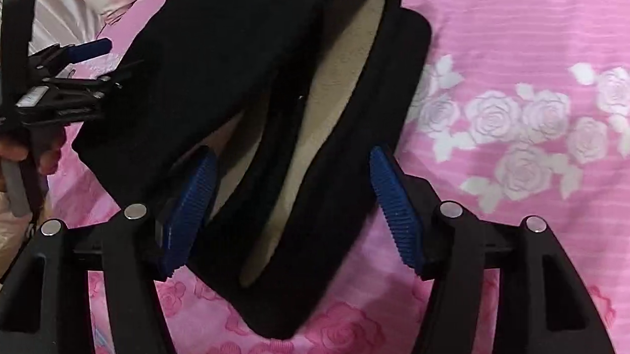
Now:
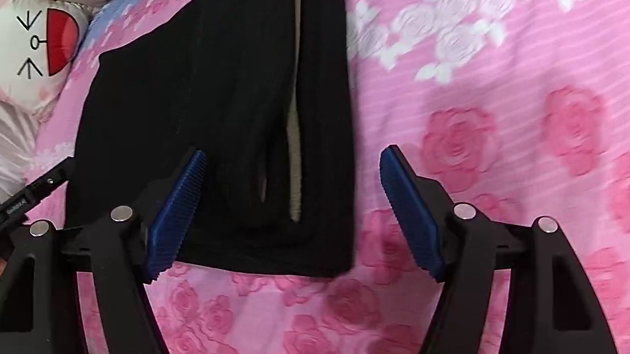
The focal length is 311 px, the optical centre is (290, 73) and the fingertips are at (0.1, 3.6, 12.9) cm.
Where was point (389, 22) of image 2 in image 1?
[465, 102]
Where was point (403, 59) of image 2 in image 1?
[459, 156]
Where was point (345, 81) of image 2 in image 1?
[393, 143]
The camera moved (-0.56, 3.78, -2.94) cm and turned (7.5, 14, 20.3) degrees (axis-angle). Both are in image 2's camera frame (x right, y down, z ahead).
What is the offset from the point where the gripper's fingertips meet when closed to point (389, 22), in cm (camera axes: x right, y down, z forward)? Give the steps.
In image 1: (465, 102)
Lens distortion: noticeable, but triangulation still works here
Without the rotation = (465, 102) rotated by (-7.5, -14, -20.3) degrees = (384, 93)
Shift in y = 93 − 22 = 71 px
Pixels from centre = 93 − 73 = 20 px
Depth = (focal length × move down − pixels from centre × move ahead) / shift = (311 × 3.78 − 20 × (-2.94)) / 71 = (1175.58 − (-58.8)) / 71 = 1234.38 / 71 = 17.4 cm
Right of the camera ≈ 5.8 cm
Down from the camera ≈ -3.0 cm
From the fingertips = (right, down, depth) − fingertips = (5.8, -3.0, 17.4) − (0.1, 3.6, 12.9) = (5.7, -6.6, 4.5) cm
Between the fingers? no
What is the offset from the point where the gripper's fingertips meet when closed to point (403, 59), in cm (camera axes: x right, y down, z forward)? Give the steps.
In image 1: (459, 156)
Lens distortion: noticeable, but triangulation still works here
Without the rotation = (459, 156) rotated by (-7.5, -14, -20.3) degrees = (398, 142)
Shift in y = 142 − 59 = 83 px
Pixels from centre = 142 − 73 = 69 px
Depth = (focal length × move down − pixels from centre × move ahead) / shift = (311 × 3.78 − 69 × (-2.94)) / 83 = (1175.58 − (-202.86)) / 83 = 1378.44 / 83 = 16.6 cm
Right of the camera ≈ 6.3 cm
Down from the camera ≈ -0.8 cm
From the fingertips = (right, down, depth) − fingertips = (6.3, -0.8, 16.6) − (0.1, 3.6, 12.9) = (6.2, -4.4, 3.7) cm
Between the fingers? no
